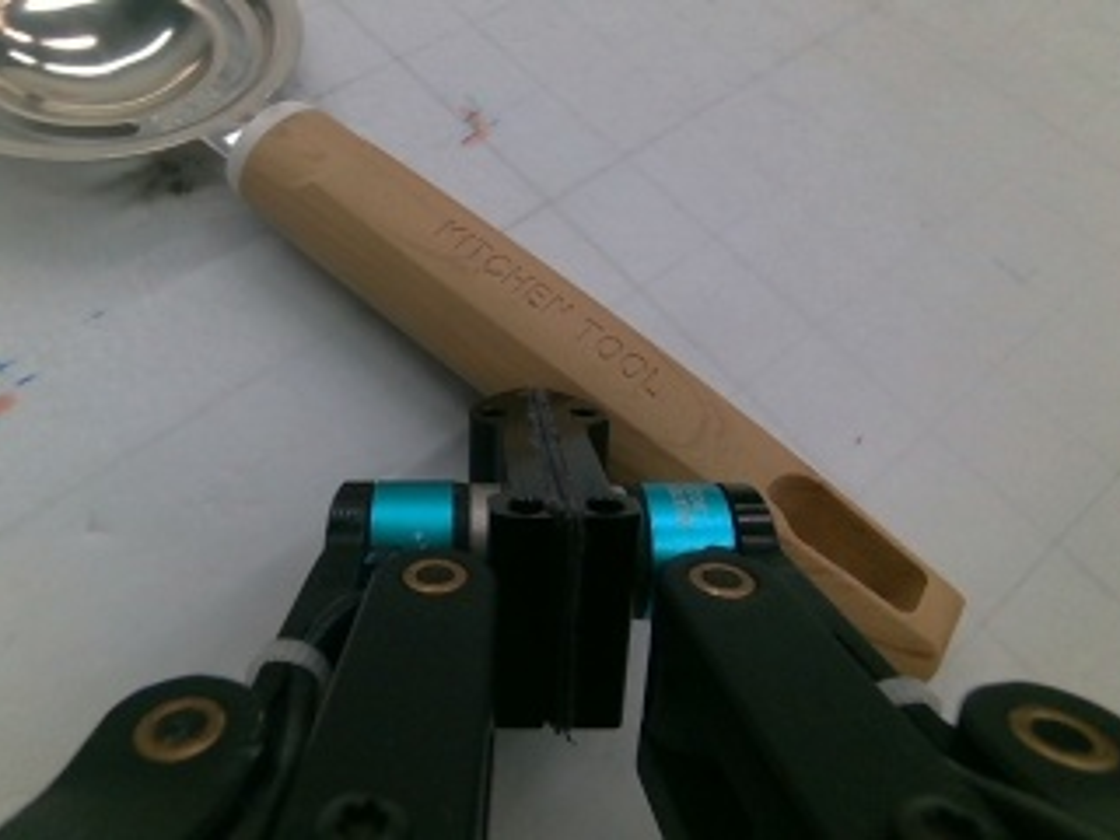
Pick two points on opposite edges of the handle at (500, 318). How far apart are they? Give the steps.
Physical size ≈ 12.3 cm
Opposite edges: (245, 135), (949, 642)
Size in the image = √((949 - 245)² + (642 - 135)²) = 868 px
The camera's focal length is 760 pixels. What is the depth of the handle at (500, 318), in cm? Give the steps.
Depth = focal length · physical size / size in the image = 760 · 12.3 / 868 = 10.8 cm
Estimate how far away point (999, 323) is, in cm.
13.2
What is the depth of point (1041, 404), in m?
0.125
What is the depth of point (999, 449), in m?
0.121
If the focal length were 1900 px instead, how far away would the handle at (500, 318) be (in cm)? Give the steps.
Depth = focal length · physical size / size in the image = 1900 · 12.3 / 868 = 26.9 cm
